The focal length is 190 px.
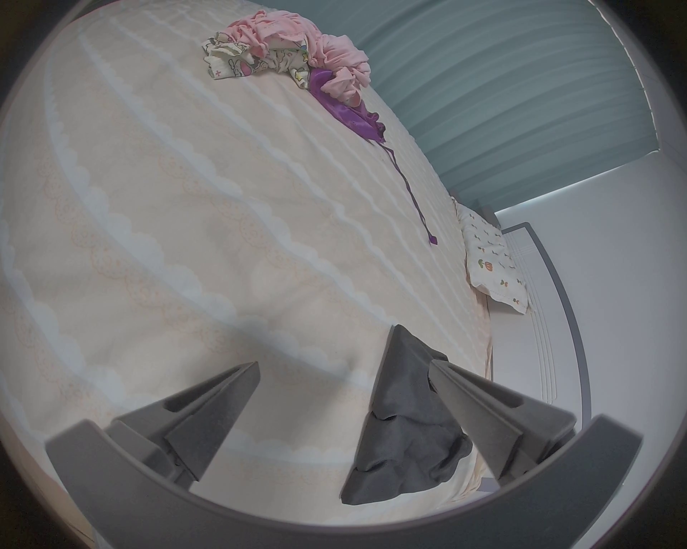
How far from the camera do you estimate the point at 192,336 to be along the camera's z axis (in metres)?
0.09

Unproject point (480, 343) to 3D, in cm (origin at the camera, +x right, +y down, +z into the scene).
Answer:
(56.5, 28.2, 62.6)

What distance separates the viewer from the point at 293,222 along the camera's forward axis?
160 millimetres

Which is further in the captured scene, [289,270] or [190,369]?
[289,270]

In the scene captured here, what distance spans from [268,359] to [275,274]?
6.3 cm

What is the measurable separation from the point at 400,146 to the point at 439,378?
70.3 centimetres

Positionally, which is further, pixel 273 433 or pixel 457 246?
pixel 457 246

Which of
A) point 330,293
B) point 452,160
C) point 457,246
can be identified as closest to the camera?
point 330,293

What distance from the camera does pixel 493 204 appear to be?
124.7 cm

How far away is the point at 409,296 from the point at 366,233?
0.12 m

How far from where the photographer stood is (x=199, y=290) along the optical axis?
0.10 m

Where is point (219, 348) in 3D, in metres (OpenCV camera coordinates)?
(-0.076, 0.046, 0.098)

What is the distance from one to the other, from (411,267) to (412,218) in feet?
0.45

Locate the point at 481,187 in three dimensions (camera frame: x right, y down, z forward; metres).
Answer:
(1.120, -0.704, 1.195)

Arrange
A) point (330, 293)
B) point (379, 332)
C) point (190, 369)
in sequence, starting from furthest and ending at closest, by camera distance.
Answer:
1. point (379, 332)
2. point (330, 293)
3. point (190, 369)

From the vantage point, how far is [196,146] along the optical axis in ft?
0.36

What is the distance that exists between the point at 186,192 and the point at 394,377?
25.0cm

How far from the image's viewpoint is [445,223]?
63.8 cm

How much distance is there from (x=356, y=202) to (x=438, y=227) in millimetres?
403

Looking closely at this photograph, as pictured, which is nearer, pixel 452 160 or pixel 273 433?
pixel 273 433

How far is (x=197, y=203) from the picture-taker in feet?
0.34

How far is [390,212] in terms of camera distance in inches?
11.98

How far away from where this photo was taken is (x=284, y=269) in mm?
145
